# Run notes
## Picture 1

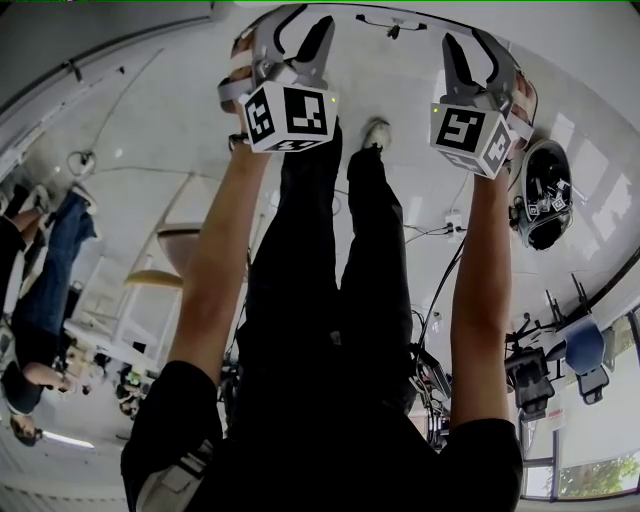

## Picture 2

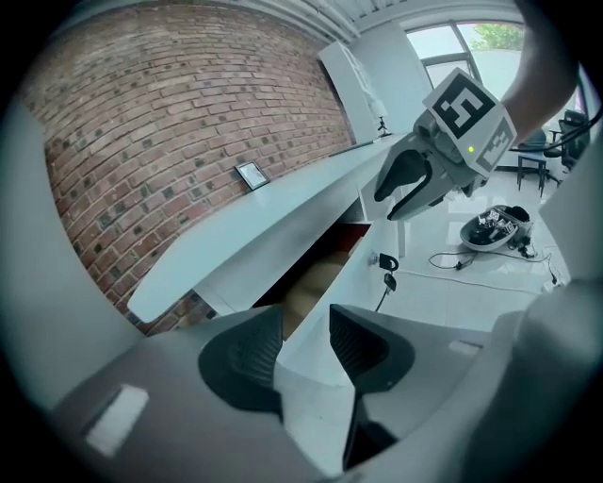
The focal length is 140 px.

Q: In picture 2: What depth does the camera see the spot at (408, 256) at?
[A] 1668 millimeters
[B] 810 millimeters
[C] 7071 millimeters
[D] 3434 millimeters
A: B
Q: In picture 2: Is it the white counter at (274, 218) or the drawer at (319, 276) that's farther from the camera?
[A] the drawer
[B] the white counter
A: A
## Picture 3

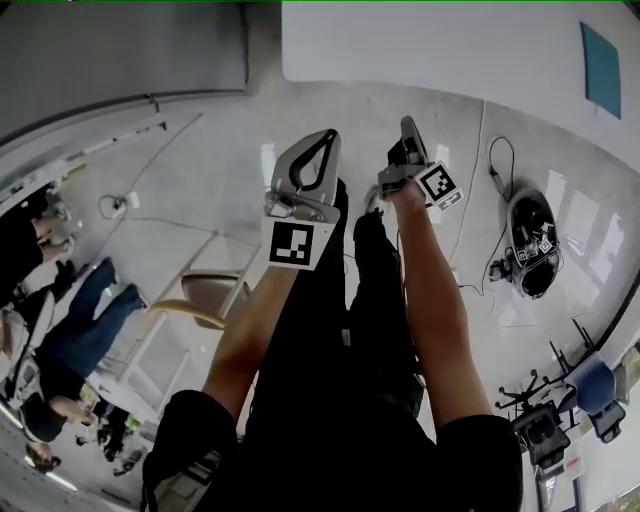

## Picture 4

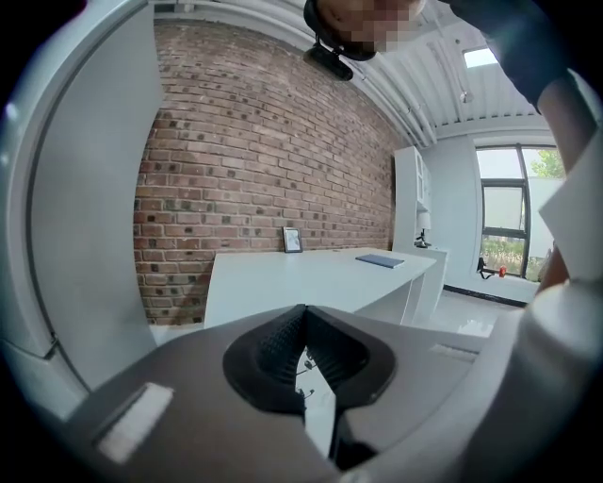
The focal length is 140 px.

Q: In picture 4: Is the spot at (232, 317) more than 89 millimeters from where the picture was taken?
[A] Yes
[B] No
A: A
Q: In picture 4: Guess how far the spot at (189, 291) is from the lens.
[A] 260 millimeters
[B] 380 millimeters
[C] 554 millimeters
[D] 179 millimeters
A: C
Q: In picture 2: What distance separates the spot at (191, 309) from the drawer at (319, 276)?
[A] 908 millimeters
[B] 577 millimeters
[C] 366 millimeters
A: B
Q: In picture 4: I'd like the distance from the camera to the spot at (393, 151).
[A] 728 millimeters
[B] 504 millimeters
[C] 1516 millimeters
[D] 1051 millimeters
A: C
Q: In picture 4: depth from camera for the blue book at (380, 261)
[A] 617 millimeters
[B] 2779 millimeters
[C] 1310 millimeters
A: A
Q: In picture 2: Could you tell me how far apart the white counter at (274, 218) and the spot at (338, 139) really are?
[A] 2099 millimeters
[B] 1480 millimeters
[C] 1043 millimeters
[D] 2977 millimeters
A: B
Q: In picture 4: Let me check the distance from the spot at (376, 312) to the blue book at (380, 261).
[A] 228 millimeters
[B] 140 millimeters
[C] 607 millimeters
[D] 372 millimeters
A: D
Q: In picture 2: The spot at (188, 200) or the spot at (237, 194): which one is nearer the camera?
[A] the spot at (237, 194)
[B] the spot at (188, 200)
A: B
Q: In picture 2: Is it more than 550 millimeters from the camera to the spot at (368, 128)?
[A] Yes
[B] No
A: A
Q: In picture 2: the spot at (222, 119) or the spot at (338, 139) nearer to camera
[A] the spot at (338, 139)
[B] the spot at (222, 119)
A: B
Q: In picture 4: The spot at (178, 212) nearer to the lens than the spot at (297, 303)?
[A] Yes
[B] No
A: B
